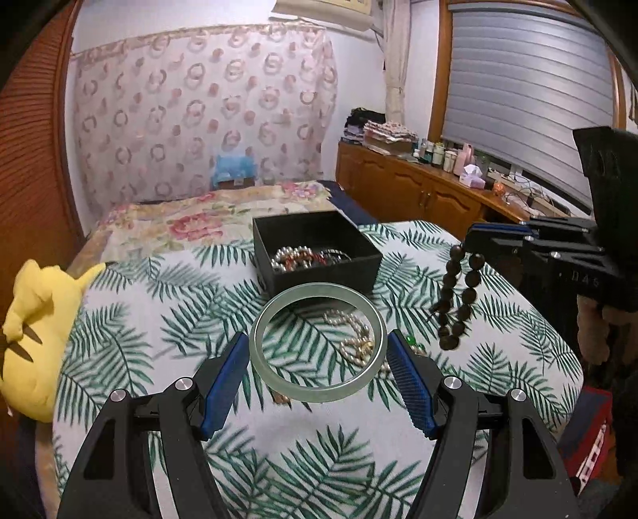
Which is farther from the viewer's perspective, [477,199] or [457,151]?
[457,151]

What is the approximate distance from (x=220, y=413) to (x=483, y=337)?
0.310 metres

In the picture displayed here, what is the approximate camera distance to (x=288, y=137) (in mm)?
1890

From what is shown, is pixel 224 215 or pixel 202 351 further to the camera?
pixel 224 215

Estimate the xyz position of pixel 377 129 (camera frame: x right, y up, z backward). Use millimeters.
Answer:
(449, 1085, -1614)

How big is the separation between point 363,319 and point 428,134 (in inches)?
78.12

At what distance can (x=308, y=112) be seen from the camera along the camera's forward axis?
5.915 feet

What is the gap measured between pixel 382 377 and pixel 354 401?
3.8 cm

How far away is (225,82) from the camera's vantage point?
1.405 meters

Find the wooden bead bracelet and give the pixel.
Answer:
[459, 296]

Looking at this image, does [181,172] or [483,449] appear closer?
[483,449]

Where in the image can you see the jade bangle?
[318,342]

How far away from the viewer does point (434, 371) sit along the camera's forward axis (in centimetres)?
8.1

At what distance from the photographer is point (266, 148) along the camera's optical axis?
1886mm

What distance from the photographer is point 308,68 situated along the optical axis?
5.114ft

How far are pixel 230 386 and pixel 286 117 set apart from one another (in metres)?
2.181

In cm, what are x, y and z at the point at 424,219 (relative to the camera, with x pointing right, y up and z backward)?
(68.3, 33.4, -145.2)

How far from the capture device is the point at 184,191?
1.765m

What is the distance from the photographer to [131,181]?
1.480 meters
